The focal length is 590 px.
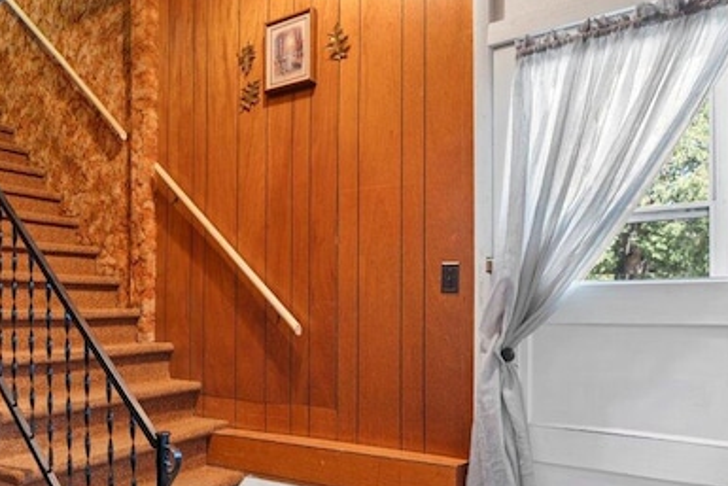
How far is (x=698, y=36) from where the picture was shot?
2039 millimetres

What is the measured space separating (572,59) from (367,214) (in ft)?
3.12

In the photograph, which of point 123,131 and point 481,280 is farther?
point 123,131

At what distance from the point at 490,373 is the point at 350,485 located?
735 mm

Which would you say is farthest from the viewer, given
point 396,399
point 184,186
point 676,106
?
point 184,186

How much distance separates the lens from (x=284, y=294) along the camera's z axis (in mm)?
2740

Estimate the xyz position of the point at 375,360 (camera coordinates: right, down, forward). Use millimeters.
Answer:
(43, 503, 2478)

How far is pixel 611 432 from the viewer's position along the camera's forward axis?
206cm

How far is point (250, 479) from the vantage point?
8.33 ft

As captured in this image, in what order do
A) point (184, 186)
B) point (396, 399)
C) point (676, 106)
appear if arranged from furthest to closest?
point (184, 186) > point (396, 399) > point (676, 106)

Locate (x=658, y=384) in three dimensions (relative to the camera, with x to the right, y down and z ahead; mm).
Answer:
(987, 484, 2019)

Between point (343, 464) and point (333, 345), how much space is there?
520 millimetres

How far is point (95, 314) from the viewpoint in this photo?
2.92m

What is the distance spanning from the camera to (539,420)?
2184mm

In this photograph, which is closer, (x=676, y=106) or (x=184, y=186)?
(x=676, y=106)

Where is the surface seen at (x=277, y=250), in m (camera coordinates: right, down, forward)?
(-0.42, 0.04, 2.79)

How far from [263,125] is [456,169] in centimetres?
103

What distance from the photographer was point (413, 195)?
2.47 m

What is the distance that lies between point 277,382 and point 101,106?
1.85 metres

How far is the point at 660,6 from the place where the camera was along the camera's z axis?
6.83ft

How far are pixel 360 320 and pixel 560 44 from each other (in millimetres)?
1290

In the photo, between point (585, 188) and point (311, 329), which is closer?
point (585, 188)

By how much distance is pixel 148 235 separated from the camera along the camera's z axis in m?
3.17
